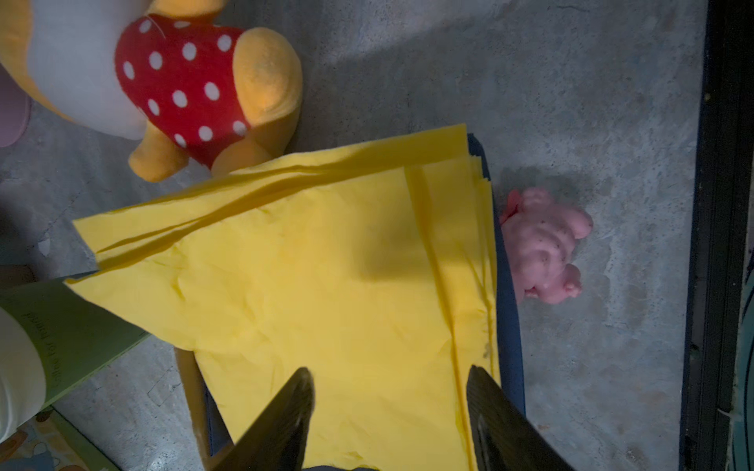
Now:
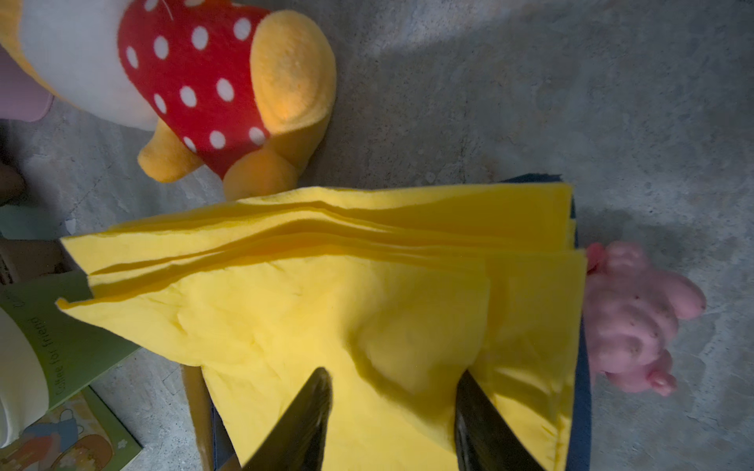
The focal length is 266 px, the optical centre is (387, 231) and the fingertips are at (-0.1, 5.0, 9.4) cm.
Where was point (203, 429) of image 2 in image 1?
[198, 414]
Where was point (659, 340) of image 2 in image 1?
[561, 250]
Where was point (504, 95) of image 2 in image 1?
[436, 87]
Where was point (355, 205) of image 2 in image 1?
[324, 161]
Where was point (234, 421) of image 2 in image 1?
[228, 402]
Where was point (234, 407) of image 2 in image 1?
[228, 385]
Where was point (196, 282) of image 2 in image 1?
[196, 239]
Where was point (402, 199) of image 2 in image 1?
[357, 149]
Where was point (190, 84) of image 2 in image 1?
[181, 88]
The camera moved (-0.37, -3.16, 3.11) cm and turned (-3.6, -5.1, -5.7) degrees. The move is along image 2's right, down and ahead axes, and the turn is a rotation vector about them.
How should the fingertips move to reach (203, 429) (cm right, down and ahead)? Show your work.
In image 1: (198, 414)
Lens distortion: small
Without the rotation = (198, 414) rotated by (3.6, 5.1, 5.7) degrees = (223, 365)
Parallax in y = 365 - 429 = -64 px
Pixels from centre = 365 - 231 = 134 px
Depth = (focal length * move down - pixels from centre * move ahead) / parallax = (266 * (-3.16) - 134 * 3.11) / (-64) = (-840.56 - 416.74) / (-64) = -1257.3 / (-64) = 19.6 cm
Right of the camera ≈ -13.7 cm
Down from the camera ≈ 13.7 cm
Offset = (right, down, depth) - fingertips = (-13.7, 13.7, 19.6) - (-0.1, 5.0, 9.4) = (-13.6, 8.7, 10.2) cm
Between the fingers? no
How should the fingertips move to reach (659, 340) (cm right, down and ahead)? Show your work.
In image 1: (561, 250)
Lens distortion: small
Without the rotation = (561, 250) rotated by (3.6, 5.1, 5.7) degrees = (594, 253)
Parallax in y = 253 - 340 = -87 px
Pixels from centre = 253 - 231 = 22 px
Depth = (focal length * move down - pixels from centre * move ahead) / parallax = (266 * (-3.16) - 22 * 3.11) / (-87) = (-840.56 - 68.42) / (-87) = -908.98 / (-87) = 10.4 cm
Right of the camera ≈ 10.7 cm
Down from the camera ≈ 4.0 cm
Offset = (right, down, depth) - fingertips = (10.7, 4.0, 10.4) - (-0.1, 5.0, 9.4) = (10.8, -1.0, 1.0) cm
Between the fingers? no
